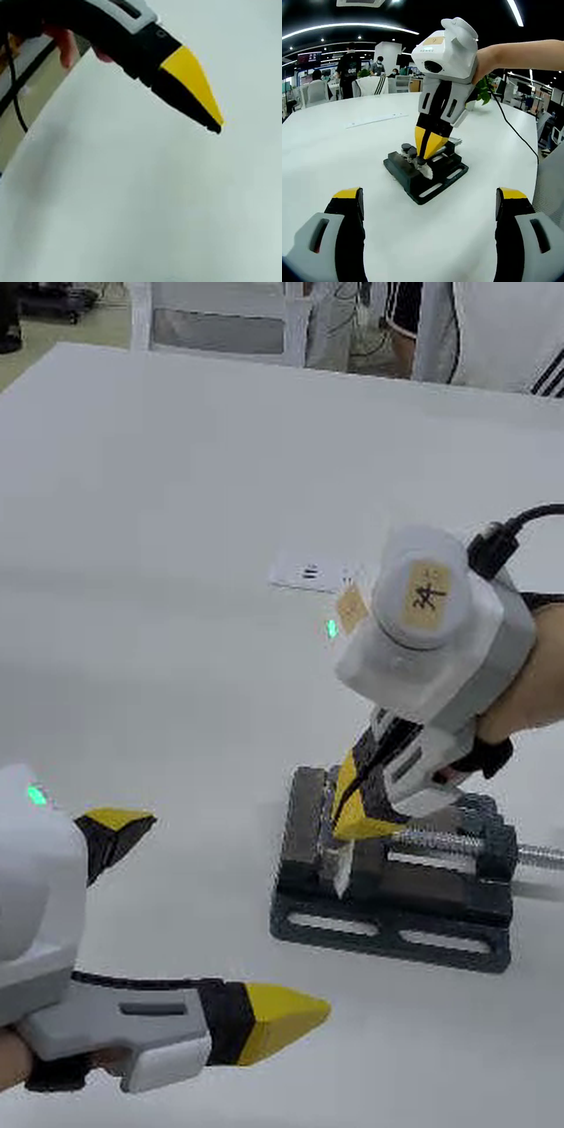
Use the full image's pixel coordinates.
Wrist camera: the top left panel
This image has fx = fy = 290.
Q: For my depth test, please say which of the spot at pixel <220, 78> and the spot at pixel <211, 7> is the farther object.
A: Given the spot at pixel <220, 78> and the spot at pixel <211, 7>, the farther one from the lens is the spot at pixel <211, 7>.
Q: What depth does the camera see the spot at pixel <75, 147> at?
A: The distance from the camera to the spot at pixel <75, 147> is 10.9 inches.
Q: Tell me: the spot at pixel <28, 46> or the spot at pixel <250, 87>, which is nearer the camera?
A: From the camera's viewpoint, the closer of the spot at pixel <28, 46> and the spot at pixel <250, 87> is the spot at pixel <250, 87>.
Q: what is distance of the spot at pixel <90, 87> to the camera
A: The photo places the spot at pixel <90, 87> at a depth of 13.0 inches.
Q: Length of the straight line joining the spot at pixel <75, 147> and the spot at pixel <211, 7>?
A: The spot at pixel <75, 147> and the spot at pixel <211, 7> sit about 12.0 inches from each other.
Q: Next, the distance between the spot at pixel <223, 214> and the spot at pixel <90, 87>.
A: The distance separating the spot at pixel <223, 214> and the spot at pixel <90, 87> is roughly 8.1 inches.
